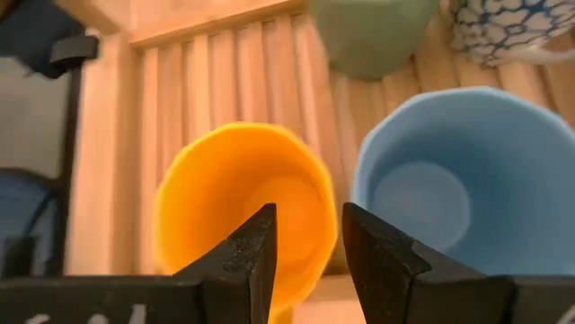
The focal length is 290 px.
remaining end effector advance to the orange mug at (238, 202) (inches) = 3.3
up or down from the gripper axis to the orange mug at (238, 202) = down
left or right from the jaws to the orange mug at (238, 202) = left
